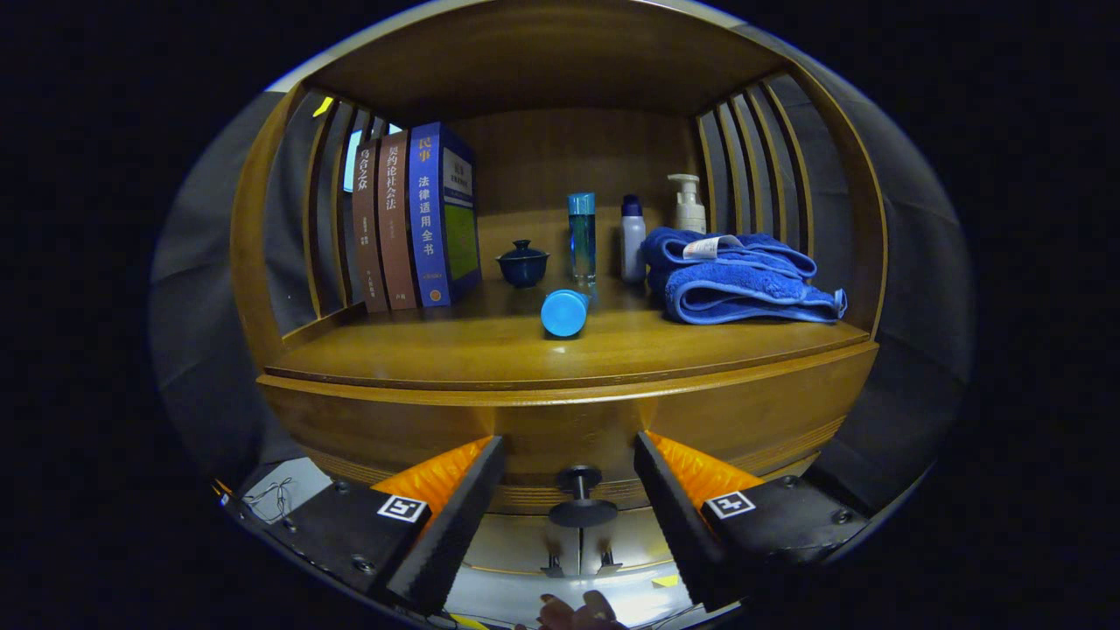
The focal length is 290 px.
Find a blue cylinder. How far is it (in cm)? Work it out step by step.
Location: (564, 312)
Endpoints: (540, 310), (585, 317)
Span in the image = √((585 - 540)² + (317 - 310)²) = 46 px
Actual span ≈ 3.0 cm
Distance from the camera = focal length · actual span / span in the image = 290 · 3.0 / 46 = 18.9 cm
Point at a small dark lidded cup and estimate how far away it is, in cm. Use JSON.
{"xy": [523, 263], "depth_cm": 35.2}
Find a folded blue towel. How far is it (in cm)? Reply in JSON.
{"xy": [739, 275], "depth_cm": 18.4}
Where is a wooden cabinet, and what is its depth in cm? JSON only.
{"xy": [560, 420], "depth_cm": 12.7}
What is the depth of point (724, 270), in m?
0.187
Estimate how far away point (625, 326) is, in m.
0.206
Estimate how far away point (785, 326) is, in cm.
17.9
